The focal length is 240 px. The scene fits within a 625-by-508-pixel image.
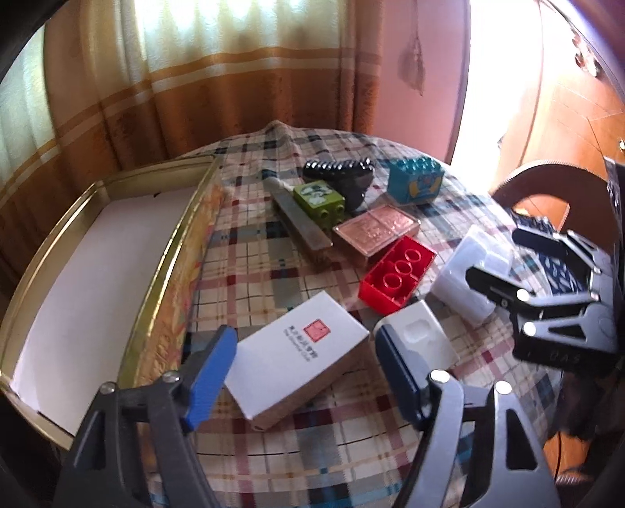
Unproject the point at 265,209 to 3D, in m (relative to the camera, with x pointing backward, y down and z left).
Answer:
(-0.235, -0.058, 0.040)

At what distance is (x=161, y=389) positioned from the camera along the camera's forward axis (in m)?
0.06

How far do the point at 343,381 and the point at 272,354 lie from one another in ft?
0.15

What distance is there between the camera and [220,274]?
18.1cm

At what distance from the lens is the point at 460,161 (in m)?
0.89

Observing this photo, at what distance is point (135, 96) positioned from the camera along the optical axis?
14.78 inches

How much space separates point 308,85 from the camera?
20.40 inches

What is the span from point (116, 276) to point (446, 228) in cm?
32.0

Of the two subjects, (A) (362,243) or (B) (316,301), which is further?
(A) (362,243)

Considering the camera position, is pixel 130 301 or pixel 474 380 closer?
pixel 474 380

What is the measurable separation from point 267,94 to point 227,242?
0.51 meters

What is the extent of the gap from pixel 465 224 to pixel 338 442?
0.23m

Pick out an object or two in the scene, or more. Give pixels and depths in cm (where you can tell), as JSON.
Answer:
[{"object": "white carton", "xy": [297, 352], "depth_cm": 11.3}, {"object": "clear plastic case", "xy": [456, 272]}, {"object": "gold tin", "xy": [117, 219], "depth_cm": 22.1}]

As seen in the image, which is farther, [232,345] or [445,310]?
[445,310]

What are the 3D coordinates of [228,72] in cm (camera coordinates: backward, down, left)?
(-42.5, -48.9, 19.3)

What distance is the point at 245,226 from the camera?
0.718ft

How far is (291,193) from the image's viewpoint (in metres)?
0.21

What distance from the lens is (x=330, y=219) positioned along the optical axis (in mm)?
196
